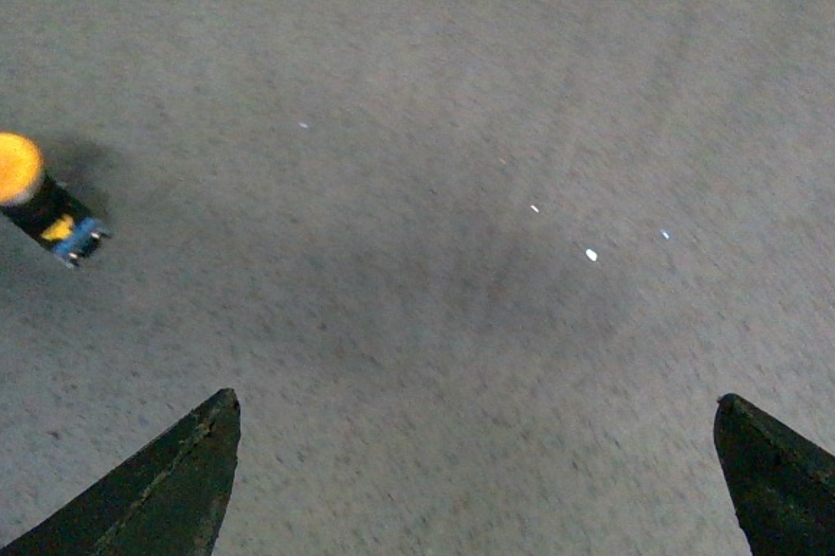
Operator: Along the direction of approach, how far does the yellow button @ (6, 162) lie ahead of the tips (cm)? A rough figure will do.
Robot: 17
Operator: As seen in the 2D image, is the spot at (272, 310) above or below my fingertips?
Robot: above
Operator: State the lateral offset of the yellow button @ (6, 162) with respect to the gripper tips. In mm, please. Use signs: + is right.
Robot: -201
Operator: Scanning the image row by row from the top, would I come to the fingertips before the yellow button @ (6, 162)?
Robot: no
